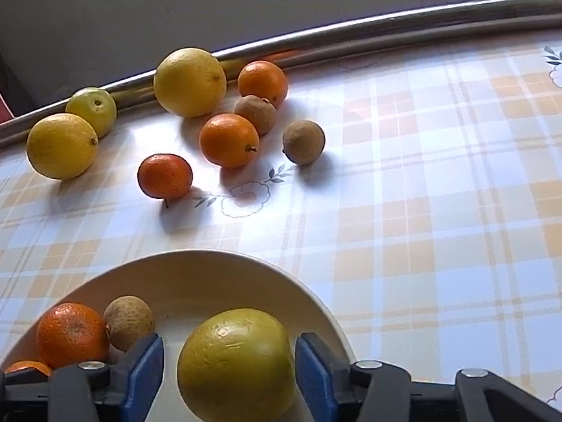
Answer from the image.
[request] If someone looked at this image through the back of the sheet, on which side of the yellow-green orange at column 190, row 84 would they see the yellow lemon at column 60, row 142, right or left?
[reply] Right.
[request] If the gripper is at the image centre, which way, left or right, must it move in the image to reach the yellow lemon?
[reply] Left.
